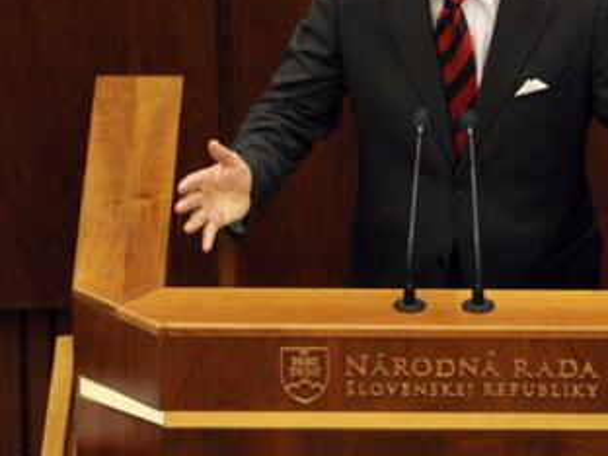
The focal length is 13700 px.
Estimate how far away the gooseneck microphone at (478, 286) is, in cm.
1874.3
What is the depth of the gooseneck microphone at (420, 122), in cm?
1874.5
